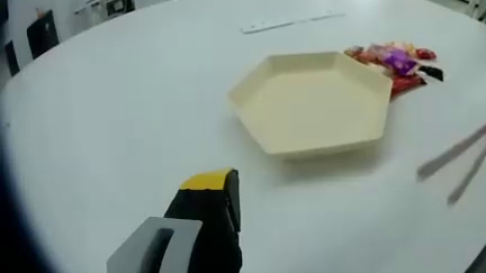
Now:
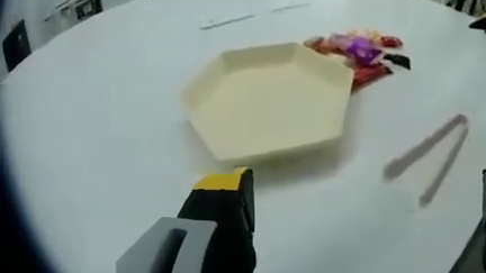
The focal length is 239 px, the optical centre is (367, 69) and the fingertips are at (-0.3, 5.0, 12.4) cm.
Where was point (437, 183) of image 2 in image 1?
[464, 185]
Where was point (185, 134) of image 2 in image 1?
[233, 130]
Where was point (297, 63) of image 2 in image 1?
[339, 70]
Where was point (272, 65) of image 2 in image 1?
[316, 71]
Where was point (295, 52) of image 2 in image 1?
[336, 59]
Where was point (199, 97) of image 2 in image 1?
[247, 97]
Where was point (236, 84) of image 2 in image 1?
[282, 86]
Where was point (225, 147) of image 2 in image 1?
[274, 142]
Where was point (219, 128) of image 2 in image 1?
[267, 126]
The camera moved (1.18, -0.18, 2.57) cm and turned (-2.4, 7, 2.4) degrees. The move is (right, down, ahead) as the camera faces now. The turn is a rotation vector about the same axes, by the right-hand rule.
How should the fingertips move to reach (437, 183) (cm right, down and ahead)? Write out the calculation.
In image 1: (464, 185)
Lens distortion: too large to triangulate
Depth ≈ 21.0 cm
Right of the camera ≈ 6.9 cm
Down from the camera ≈ 11.3 cm
From the fingertips = (right, down, depth) − fingertips = (6.9, 11.3, 21.0) − (-0.3, 5.0, 12.4) = (7.2, 6.3, 8.6) cm
Between the fingers? no
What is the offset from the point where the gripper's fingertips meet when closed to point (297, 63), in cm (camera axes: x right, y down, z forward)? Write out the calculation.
In image 1: (339, 70)
Lens distortion: too large to triangulate
Depth ≈ 33.8 cm
Right of the camera ≈ -10.3 cm
Down from the camera ≈ -0.9 cm
From the fingertips = (right, down, depth) − fingertips = (-10.3, -0.9, 33.8) − (-0.3, 5.0, 12.4) = (-10.0, -5.9, 21.4) cm
Between the fingers? no
